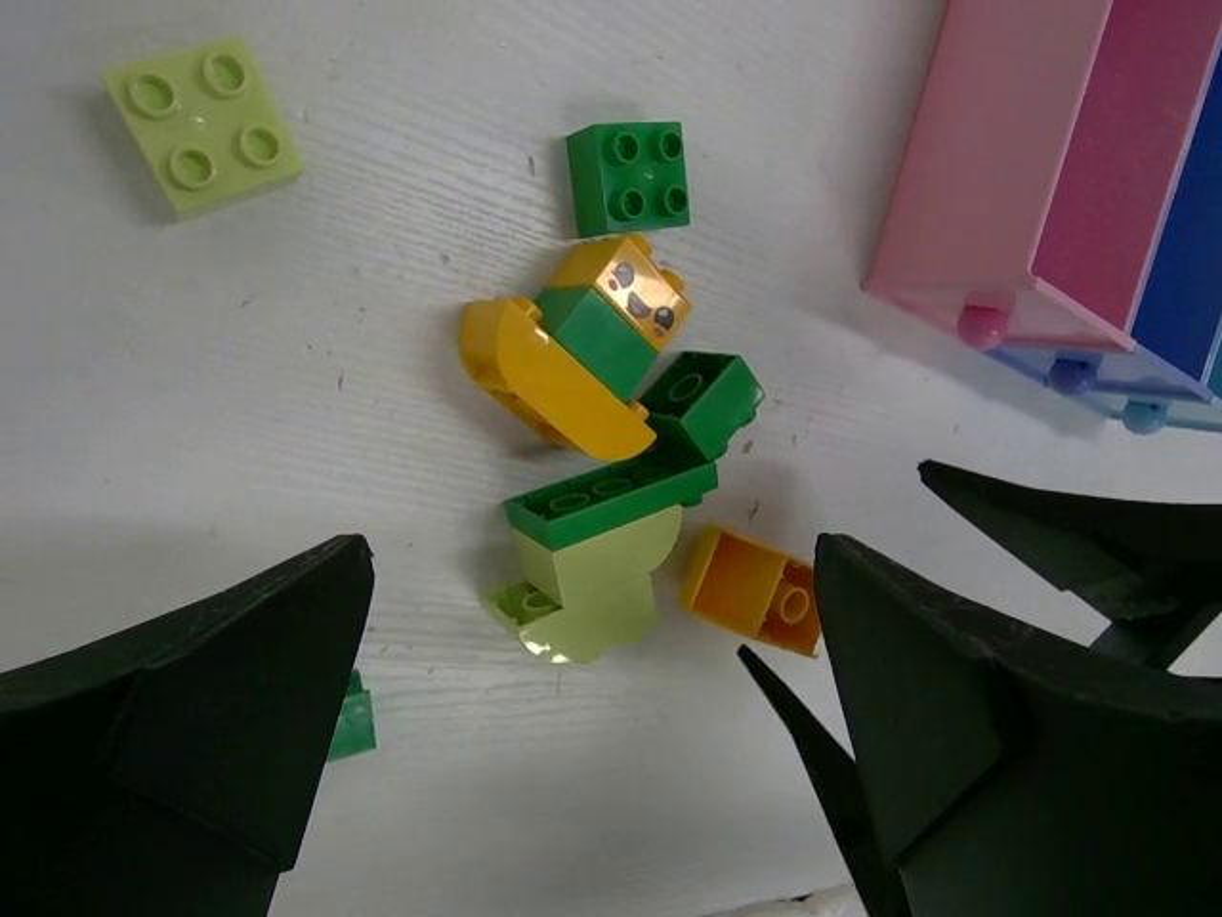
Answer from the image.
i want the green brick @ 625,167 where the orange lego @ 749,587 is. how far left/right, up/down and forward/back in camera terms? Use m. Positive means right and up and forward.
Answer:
(0.044, -0.132, 0.036)
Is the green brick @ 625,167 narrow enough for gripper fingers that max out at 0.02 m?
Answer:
no
